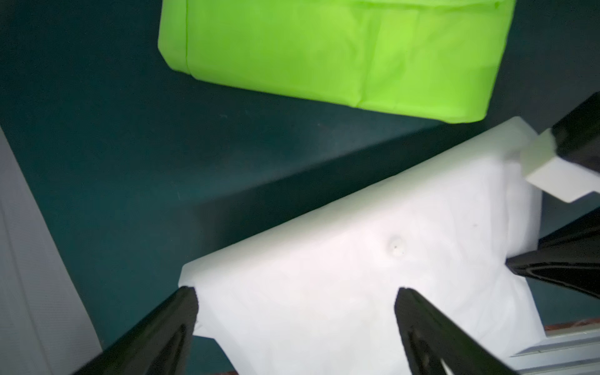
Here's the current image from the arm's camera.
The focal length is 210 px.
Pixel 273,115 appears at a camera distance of 16.2 centimetres.
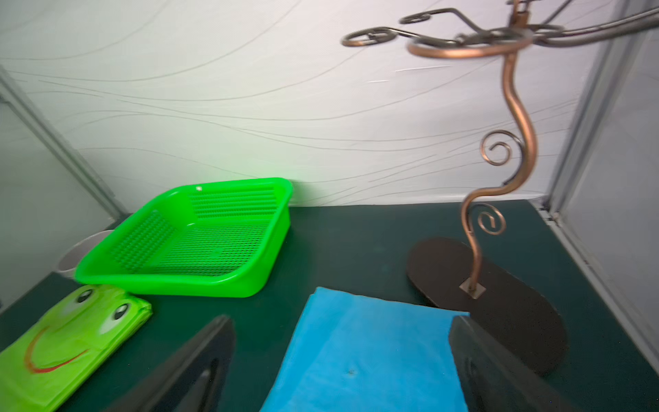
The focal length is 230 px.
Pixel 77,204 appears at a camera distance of 65.9 centimetres.
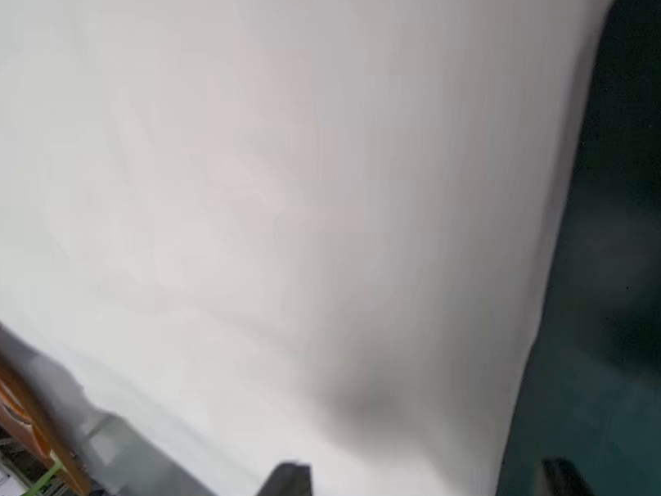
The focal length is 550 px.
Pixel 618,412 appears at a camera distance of 10.8 centimetres.
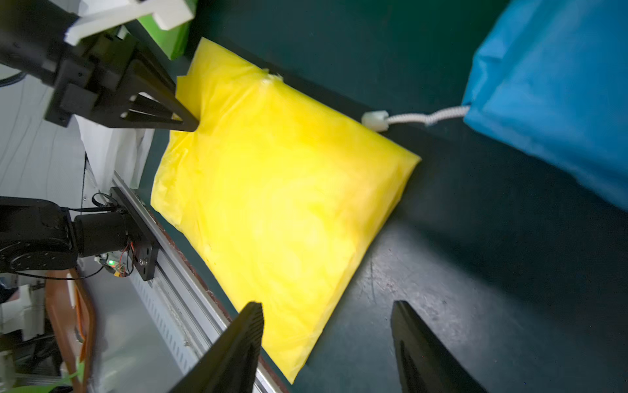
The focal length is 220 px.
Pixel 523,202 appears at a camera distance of 11.7 centimetres.
